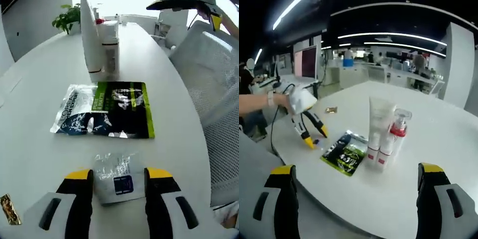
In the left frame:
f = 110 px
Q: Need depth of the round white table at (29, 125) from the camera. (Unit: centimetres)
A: 15.6 centimetres
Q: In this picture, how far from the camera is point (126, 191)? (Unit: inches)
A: 4.2 inches
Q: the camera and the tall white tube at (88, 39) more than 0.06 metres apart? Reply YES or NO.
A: YES
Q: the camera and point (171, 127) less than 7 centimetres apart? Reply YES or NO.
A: NO
